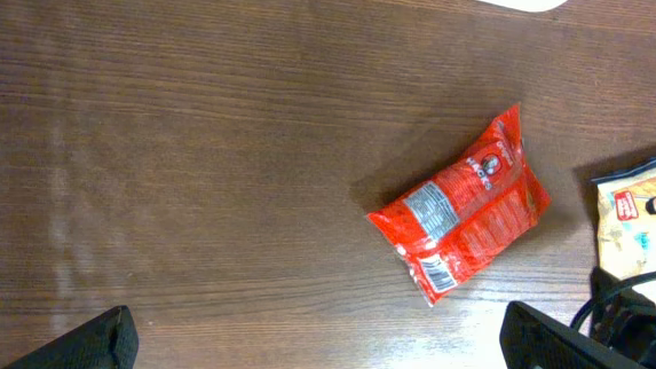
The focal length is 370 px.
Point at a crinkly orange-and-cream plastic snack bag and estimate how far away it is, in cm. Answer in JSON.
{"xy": [459, 217], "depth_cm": 31.3}
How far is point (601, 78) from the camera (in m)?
0.366
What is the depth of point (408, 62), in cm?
32.8
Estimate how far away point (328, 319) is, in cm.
34.4
